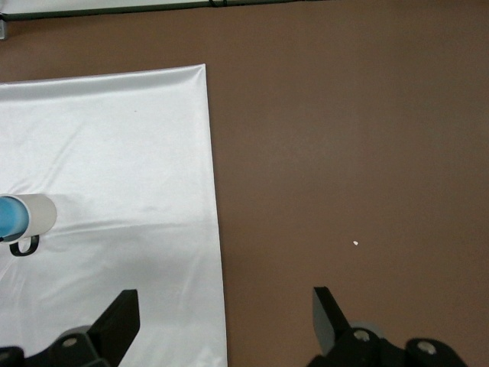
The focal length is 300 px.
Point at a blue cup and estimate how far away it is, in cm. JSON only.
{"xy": [14, 215], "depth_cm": 53.6}
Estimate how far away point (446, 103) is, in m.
0.627
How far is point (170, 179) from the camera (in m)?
0.638
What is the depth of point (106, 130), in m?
0.636
